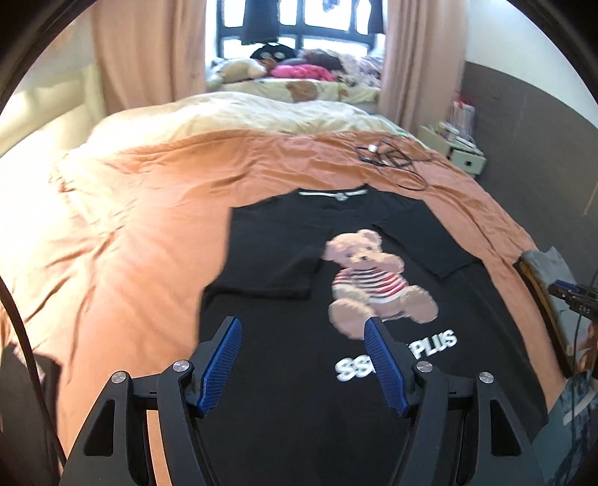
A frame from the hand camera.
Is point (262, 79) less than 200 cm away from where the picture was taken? yes
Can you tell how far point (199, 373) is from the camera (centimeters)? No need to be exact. ~7 cm
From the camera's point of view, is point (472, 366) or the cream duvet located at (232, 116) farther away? the cream duvet located at (232, 116)
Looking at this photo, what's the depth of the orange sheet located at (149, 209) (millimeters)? ~502 mm
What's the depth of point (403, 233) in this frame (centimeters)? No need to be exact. ~45 cm
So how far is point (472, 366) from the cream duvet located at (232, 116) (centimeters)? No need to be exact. ~99 cm
